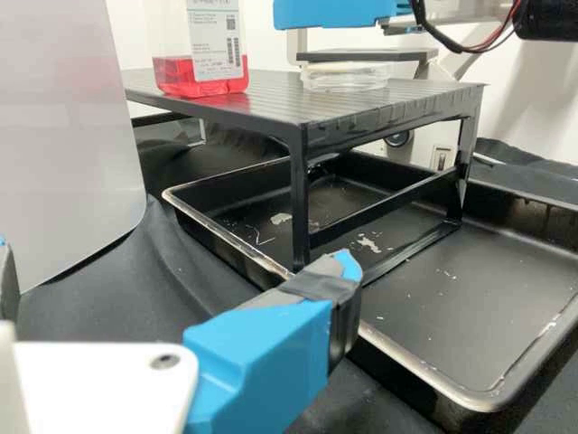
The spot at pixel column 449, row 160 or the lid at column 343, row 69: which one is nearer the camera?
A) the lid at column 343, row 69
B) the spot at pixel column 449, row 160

A

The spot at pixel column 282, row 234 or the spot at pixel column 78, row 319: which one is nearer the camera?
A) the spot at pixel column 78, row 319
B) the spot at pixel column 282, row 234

A

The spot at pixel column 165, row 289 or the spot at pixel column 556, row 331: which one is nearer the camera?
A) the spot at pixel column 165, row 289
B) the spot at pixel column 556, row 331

B

